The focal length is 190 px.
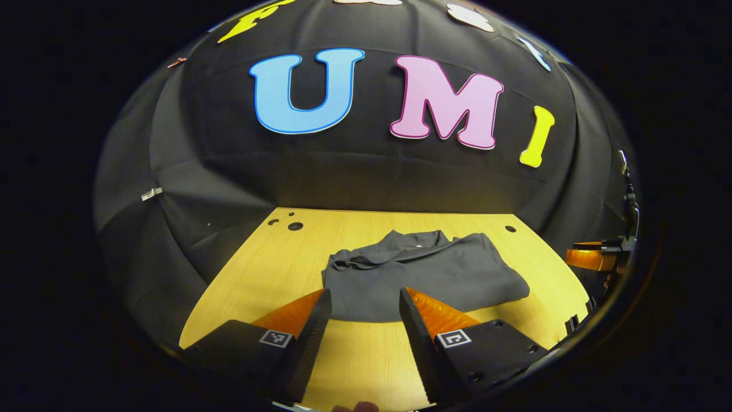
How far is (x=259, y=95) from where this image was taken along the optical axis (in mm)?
360

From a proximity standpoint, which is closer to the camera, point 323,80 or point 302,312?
point 302,312

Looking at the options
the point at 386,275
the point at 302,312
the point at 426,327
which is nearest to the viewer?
the point at 426,327

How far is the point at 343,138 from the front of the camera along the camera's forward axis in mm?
487

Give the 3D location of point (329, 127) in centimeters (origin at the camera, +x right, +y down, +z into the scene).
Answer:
(-10.2, -26.5, 46.2)

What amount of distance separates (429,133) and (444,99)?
0.422ft

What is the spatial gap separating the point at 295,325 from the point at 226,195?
27.79 inches

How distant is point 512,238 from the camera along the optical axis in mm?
522

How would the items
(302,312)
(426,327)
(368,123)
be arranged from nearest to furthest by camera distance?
(426,327) → (302,312) → (368,123)

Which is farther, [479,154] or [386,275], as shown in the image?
[479,154]

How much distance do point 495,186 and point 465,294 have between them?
503mm

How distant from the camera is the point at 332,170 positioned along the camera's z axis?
0.562 metres

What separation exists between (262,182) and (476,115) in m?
0.756

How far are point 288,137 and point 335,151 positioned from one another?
0.155 metres

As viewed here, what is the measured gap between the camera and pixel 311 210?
68.2 cm

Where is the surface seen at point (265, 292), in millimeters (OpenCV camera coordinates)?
(-221, 205, 321)

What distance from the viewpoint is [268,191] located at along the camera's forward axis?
606mm

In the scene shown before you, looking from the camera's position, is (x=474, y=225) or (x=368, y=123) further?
(x=474, y=225)

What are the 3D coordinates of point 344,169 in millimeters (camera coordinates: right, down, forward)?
(-67, -146, 559)

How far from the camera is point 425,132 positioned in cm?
46.4

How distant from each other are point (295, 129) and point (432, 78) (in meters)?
0.423

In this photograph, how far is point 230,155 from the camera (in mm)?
480

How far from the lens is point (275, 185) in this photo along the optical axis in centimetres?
59.1
